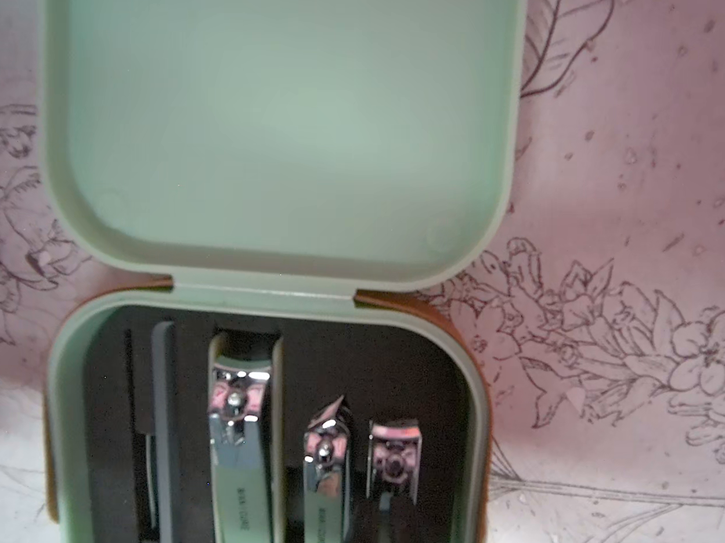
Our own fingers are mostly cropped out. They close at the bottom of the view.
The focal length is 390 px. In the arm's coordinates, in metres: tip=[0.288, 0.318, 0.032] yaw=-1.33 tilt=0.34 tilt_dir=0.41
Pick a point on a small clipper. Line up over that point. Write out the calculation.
Small clipper: at (393, 451)
Going straight down, the gripper lands at: (385, 520)
Offset right in the image ≈ 0.001 m
Offset up in the image ≈ 0.014 m
Image right, in the arm's axes = (cos(yaw), sin(yaw)) = (cos(-1.33), sin(-1.33)) = (0.238, -0.971)
Image up, in the arm's axes = (-sin(yaw), cos(yaw)) = (0.971, 0.238)
Move = offset right · image right + offset up · image up = 0.001 · (0.238, -0.971) + 0.014 · (0.971, 0.238) = (0.014, 0.002) m
New position = tip + move = (0.288, 0.318) + (0.014, 0.002) = (0.302, 0.320) m
Distance to move = √(0.014² + 0.002²) = 0.014 m
Lined up to begin with (within 0.02 m)? 0.014 < 0.02, so yes
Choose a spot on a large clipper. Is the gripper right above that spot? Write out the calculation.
Large clipper: at (245, 501)
Going straight down, the gripper lands at: (385, 520)
Offset right in the image ≈ -0.037 m
Offset up in the image ≈ -0.001 m
Image right, in the arm's axes = (cos(yaw), sin(yaw)) = (cos(-1.33), sin(-1.33)) = (0.238, -0.971)
Image up, in the arm's axes = (-sin(yaw), cos(yaw)) = (0.971, 0.238)
Move = offset right · image right + offset up · image up = -0.037 · (0.238, -0.971) + (-0.001) · (0.971, 0.238) = (-0.010, 0.036) m
New position = tip + move = (0.288, 0.318) + (-0.010, 0.036) = (0.278, 0.354) m
Distance to move = √((-0.010)² + 0.036²) = 0.037 m
Lined up (within 0.02 m)? 0.037 ≥ 0.02, so no
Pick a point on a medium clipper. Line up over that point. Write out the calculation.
Medium clipper: at (324, 488)
Going straight down, the gripper lands at: (385, 520)
Offset right in the image ≈ -0.016 m
Offset up in the image ≈ 0.003 m
Image right, in the arm's axes = (cos(yaw), sin(yaw)) = (cos(-1.33), sin(-1.33)) = (0.238, -0.971)
Image up, in the arm's axes = (-sin(yaw), cos(yaw)) = (0.971, 0.238)
Move = offset right · image right + offset up · image up = -0.016 · (0.238, -0.971) + 0.003 · (0.971, 0.238) = (-0.001, 0.016) m
New position = tip + move = (0.288, 0.318) + (-0.001, 0.016) = (0.287, 0.334) m
Distance to move = √((-0.001)² + 0.016²) = 0.016 m
Lined up to begin with (within 0.02 m)? 0.016 < 0.02, so yes
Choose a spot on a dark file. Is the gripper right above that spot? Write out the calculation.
Dark file: at (166, 469)
Going straight down, the gripper lands at: (385, 520)
Offset right in the image ≈ -0.059 m
Offset up in the image ≈ 0.005 m
Image right, in the arm's axes = (cos(yaw), sin(yaw)) = (cos(-1.33), sin(-1.33)) = (0.238, -0.971)
Image up, in the arm's axes = (-sin(yaw), cos(yaw)) = (0.971, 0.238)
Move = offset right · image right + offset up · image up = -0.059 · (0.238, -0.971) + 0.005 · (0.971, 0.238) = (-0.009, 0.058) m
New position = tip + move = (0.288, 0.318) + (-0.009, 0.058) = (0.279, 0.376) m
Distance to move = √((-0.009)² + 0.058²) = 0.059 m
Lined up (within 0.02 m)? 0.059 ≥ 0.02, so no
